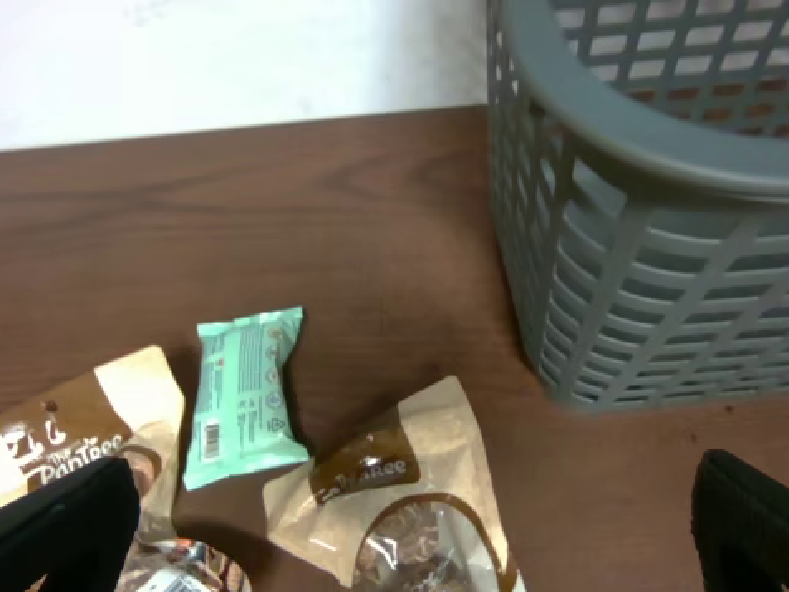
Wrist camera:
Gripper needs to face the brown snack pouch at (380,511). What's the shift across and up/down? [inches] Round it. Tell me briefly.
That's 0 inches left and 7 inches down.
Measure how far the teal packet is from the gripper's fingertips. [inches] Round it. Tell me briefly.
About 11 inches from the teal packet.
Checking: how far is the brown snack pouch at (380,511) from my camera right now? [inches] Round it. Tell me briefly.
12 inches, roughly.
